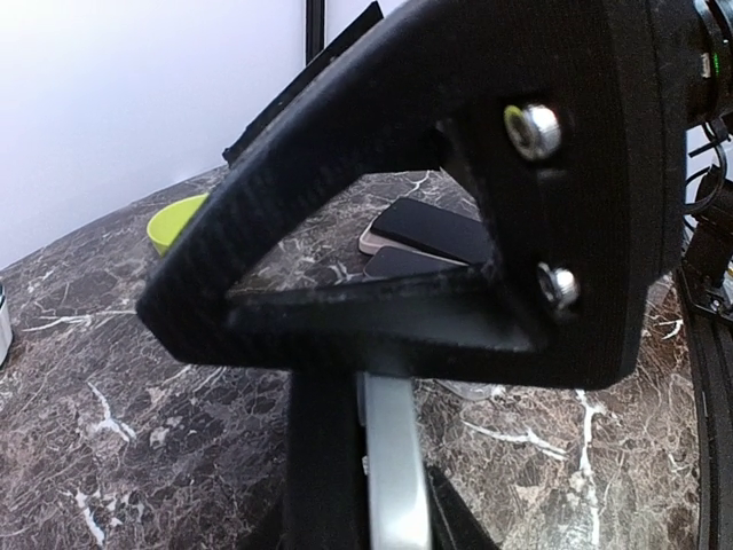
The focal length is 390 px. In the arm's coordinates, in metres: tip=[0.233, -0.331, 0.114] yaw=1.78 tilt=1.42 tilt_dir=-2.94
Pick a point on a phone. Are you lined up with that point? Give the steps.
Phone: pixel (397, 460)
Spot straight below the gripper: (366, 485)
Offset right in the image: about 0.003 m
Offset up in the image: about -0.014 m, ignoring height (the point only appears above the landing spot because of the viewpoint)
Image right, in the arm's axes = (cos(yaw), sin(yaw)) = (cos(1.78), sin(1.78)) = (-0.208, 0.978)
Image up, in the arm's axes = (-sin(yaw), cos(yaw)) = (-0.978, -0.208)
Move = offset right * image right + offset up * image up = 0.003 * (-0.208, 0.978) + (-0.014) * (-0.978, -0.208) = (0.013, 0.006) m
New position = tip + move = (0.233, -0.331) + (0.013, 0.006) = (0.246, -0.325) m
Distance to move = sqrt(0.013^2 + 0.006^2) = 0.014 m
Lined up (within 0.02 m)? 0.014 < 0.02, so yes
